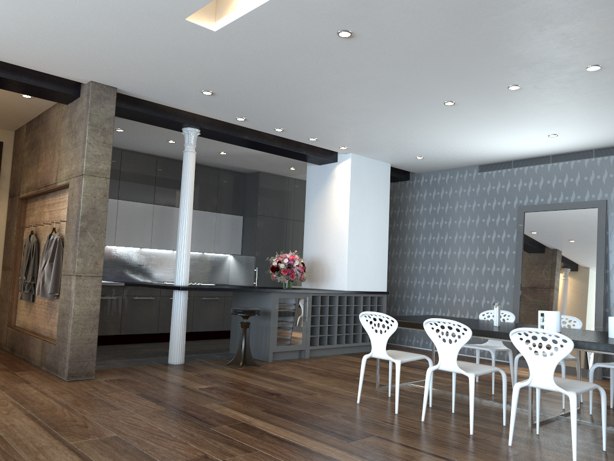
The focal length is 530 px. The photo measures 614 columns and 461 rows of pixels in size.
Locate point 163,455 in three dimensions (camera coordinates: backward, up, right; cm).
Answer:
(-321, -135, -87)

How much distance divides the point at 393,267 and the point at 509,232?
2.23 m

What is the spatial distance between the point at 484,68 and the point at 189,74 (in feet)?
8.94

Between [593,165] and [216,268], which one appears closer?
[593,165]

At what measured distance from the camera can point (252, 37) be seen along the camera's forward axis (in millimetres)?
4259

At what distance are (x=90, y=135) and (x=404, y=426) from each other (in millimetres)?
4047

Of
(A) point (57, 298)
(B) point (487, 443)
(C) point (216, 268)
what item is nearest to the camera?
(B) point (487, 443)

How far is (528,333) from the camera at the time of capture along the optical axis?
3.65m

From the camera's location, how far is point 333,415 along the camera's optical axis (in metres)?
4.31

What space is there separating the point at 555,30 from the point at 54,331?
222 inches

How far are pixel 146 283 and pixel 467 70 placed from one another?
5930 millimetres

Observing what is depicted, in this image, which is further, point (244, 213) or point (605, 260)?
point (244, 213)

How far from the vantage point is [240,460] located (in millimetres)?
3173

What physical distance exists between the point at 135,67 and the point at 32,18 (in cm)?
103

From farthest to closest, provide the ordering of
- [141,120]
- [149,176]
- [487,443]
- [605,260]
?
[149,176] > [605,260] > [141,120] > [487,443]

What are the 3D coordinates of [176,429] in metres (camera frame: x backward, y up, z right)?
(-3.74, -1.40, -0.92)

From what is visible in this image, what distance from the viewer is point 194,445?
11.2 ft

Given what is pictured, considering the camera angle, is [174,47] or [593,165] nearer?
[174,47]

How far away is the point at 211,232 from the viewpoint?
9.42 meters

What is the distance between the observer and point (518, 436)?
13.0 feet

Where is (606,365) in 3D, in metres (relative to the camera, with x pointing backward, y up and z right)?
(-4.71, -1.20, 2.65)

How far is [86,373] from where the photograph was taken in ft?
17.3

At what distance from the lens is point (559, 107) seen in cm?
557
